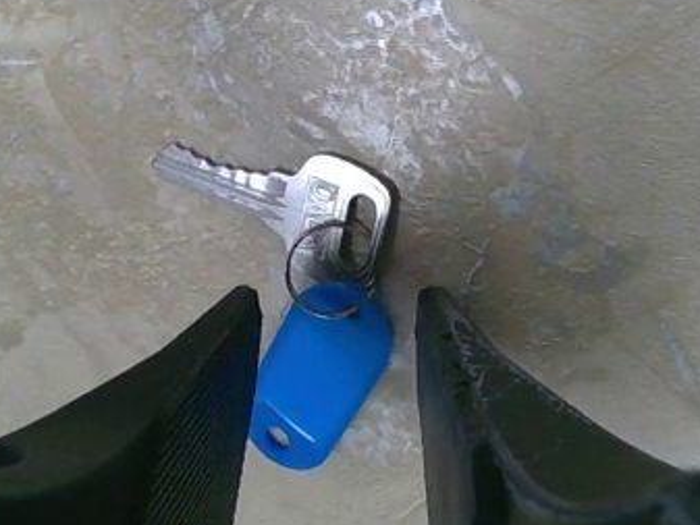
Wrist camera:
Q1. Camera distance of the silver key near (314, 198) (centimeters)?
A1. 15.3 centimeters

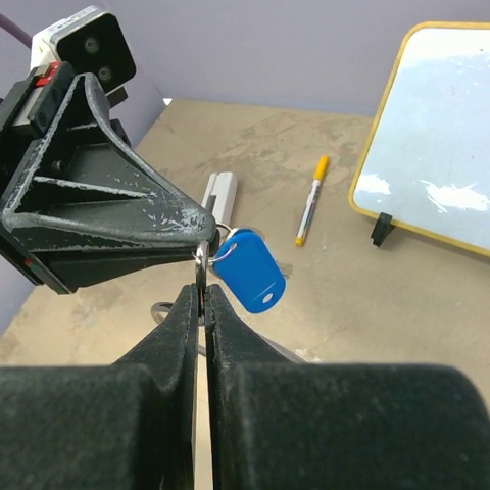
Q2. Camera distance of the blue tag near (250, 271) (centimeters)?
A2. 15.9 centimeters

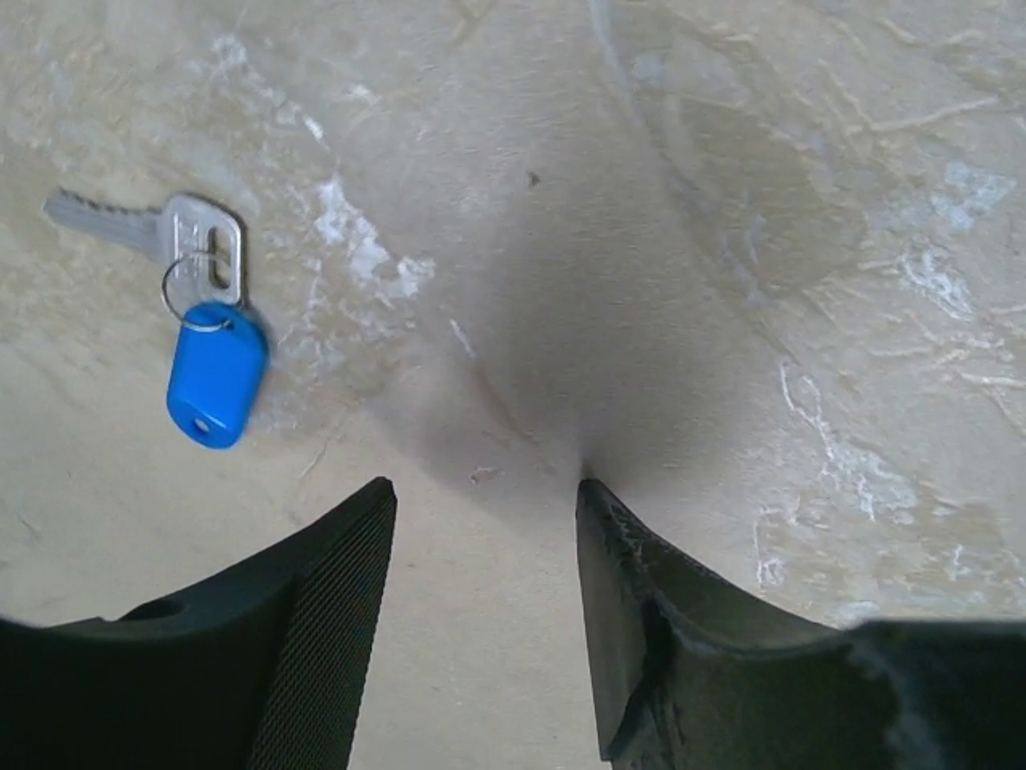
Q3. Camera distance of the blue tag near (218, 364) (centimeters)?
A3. 15.4 centimeters

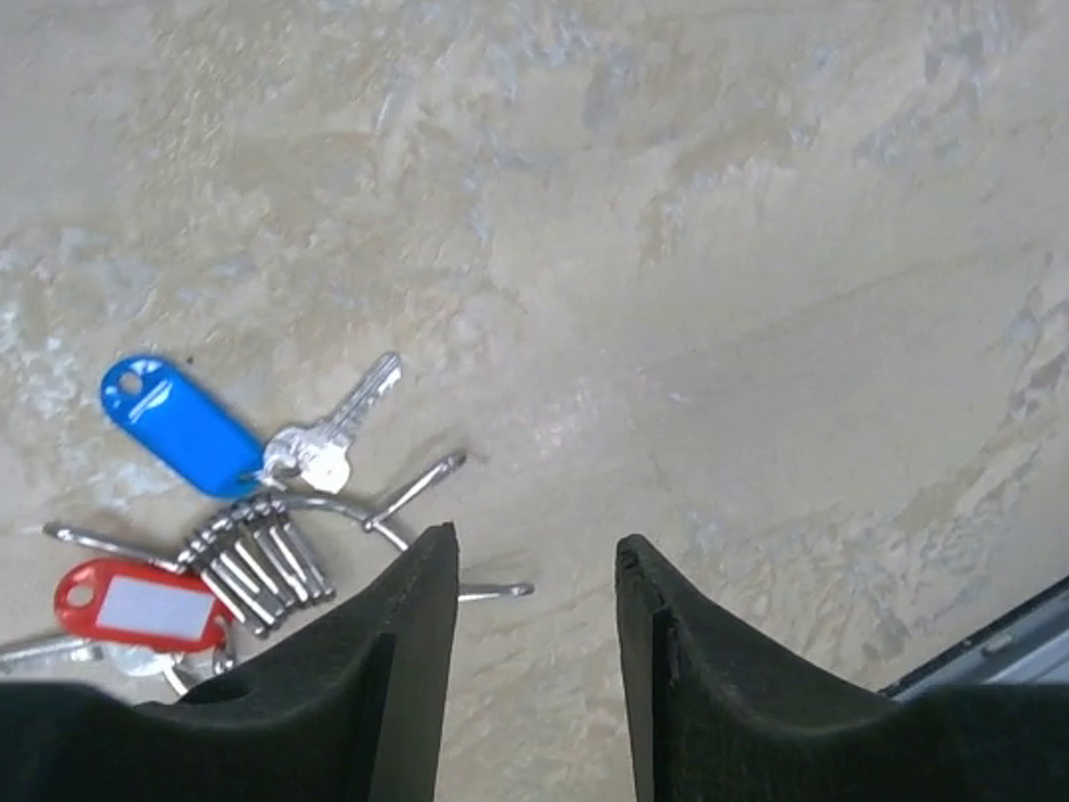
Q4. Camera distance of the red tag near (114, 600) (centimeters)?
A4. 21.2 centimeters

